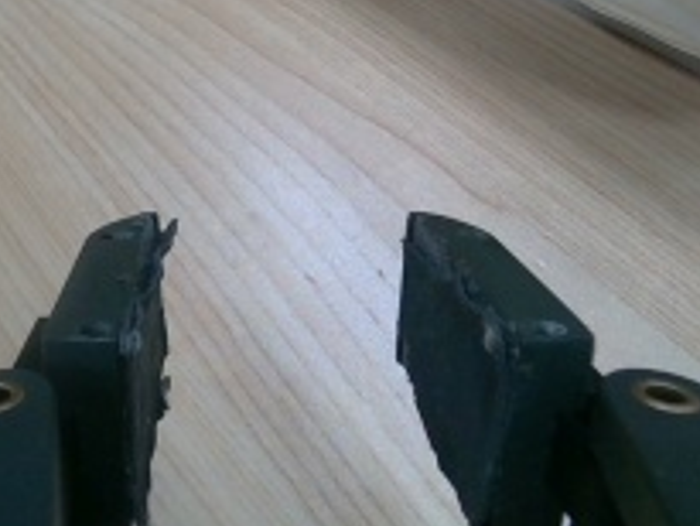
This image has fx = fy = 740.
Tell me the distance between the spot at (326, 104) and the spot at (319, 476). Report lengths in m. 0.105
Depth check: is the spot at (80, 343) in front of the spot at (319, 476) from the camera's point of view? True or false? true
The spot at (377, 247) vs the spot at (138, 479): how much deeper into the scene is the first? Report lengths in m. 0.116
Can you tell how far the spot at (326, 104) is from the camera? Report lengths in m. 0.216
